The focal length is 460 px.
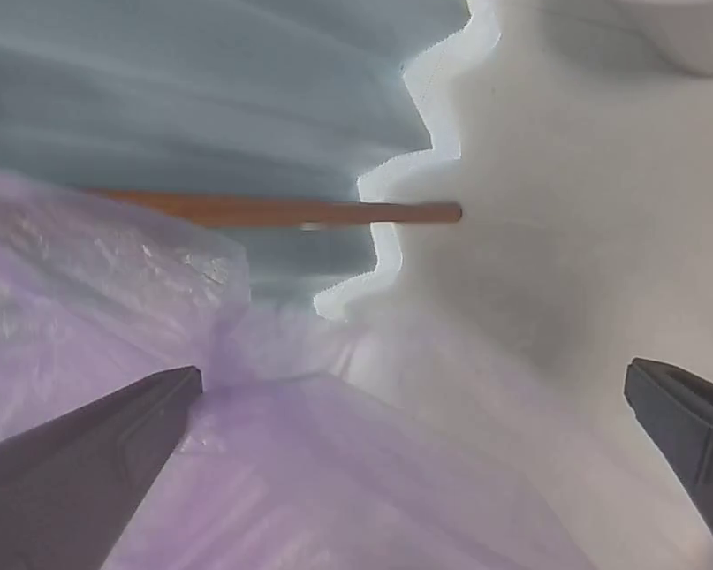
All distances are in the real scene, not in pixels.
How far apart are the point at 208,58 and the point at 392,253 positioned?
400mm

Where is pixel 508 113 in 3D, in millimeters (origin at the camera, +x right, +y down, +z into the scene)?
(193, -211, 528)

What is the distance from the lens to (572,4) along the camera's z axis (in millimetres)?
441

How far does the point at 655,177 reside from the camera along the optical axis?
0.412m

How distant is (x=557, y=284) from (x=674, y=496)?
0.276 m

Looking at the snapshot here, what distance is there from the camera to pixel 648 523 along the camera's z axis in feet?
1.477

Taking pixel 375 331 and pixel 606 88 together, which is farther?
pixel 375 331

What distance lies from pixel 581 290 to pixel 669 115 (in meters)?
0.217

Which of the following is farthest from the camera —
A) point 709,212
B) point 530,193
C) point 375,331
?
point 375,331

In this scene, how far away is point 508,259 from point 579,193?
12.1 centimetres

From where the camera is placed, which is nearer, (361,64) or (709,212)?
(709,212)

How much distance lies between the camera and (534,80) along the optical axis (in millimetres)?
495

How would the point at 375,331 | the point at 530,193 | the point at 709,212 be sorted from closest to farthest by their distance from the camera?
the point at 709,212 → the point at 530,193 → the point at 375,331

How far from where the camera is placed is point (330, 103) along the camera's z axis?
48.0 cm

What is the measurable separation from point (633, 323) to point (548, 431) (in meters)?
0.170

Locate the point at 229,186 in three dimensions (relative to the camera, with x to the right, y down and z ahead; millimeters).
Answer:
(-154, -112, 536)

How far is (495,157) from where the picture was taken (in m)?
0.550

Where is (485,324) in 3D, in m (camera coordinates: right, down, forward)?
(0.164, 0.055, 0.588)

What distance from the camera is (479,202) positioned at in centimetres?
57.5

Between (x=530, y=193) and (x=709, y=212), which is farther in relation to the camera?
(x=530, y=193)

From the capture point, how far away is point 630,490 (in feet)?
1.523

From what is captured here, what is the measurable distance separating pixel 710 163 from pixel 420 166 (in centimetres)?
38.4

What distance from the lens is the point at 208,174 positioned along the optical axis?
51.8 centimetres
